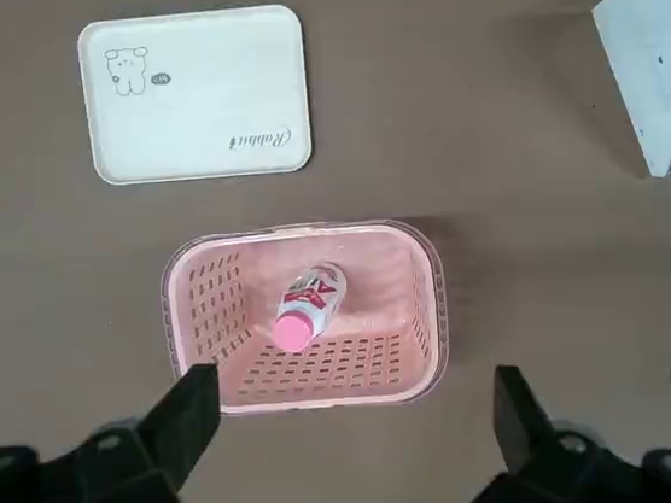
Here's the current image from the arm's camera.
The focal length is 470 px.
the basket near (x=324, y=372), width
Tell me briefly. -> Roughly 20.2 centimeters.
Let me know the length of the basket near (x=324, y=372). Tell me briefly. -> around 29.9 centimeters
